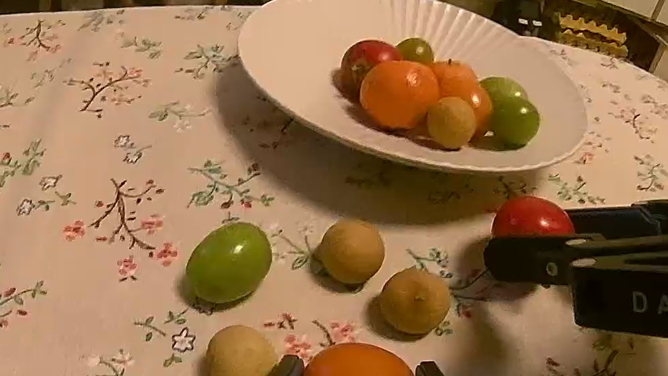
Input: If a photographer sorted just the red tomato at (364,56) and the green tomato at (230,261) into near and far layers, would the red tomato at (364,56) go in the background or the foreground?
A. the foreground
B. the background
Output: B
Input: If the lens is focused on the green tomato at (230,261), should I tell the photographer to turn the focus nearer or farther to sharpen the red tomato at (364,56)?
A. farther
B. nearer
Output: A
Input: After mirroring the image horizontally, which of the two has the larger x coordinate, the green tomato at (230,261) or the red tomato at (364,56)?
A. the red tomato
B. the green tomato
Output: B
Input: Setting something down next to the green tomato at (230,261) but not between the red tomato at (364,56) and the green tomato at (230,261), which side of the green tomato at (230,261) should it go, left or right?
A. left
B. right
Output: A
